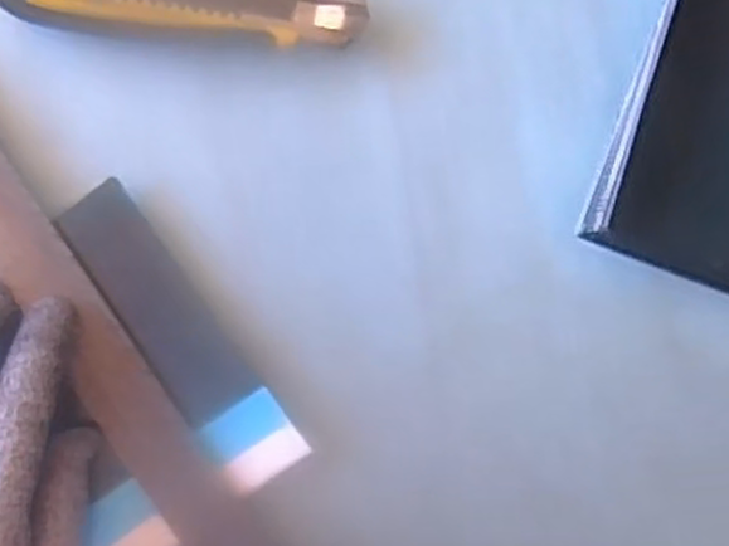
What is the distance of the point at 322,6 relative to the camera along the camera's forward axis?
340mm

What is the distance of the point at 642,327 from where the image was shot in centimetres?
37.3

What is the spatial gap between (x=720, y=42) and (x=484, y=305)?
11.8cm

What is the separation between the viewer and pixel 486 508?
1.180 feet

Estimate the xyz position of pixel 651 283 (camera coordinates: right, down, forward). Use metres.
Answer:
(0.102, 0.004, 0.372)

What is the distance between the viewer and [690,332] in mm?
374

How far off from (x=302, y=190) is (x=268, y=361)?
6.5 cm

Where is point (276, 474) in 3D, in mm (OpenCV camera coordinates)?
(-33, 73, 351)

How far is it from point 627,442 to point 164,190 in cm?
19.4

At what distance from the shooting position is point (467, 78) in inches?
14.19

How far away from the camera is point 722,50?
0.34 metres

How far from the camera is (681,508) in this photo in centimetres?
37.1

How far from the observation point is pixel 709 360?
0.37 m

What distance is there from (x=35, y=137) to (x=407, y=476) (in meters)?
0.18

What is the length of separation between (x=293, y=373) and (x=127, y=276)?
0.233 feet

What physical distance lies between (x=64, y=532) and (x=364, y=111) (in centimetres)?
18.7

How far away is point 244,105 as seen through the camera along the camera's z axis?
1.181 ft

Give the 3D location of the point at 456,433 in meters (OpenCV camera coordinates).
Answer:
(0.031, 0.058, 0.361)
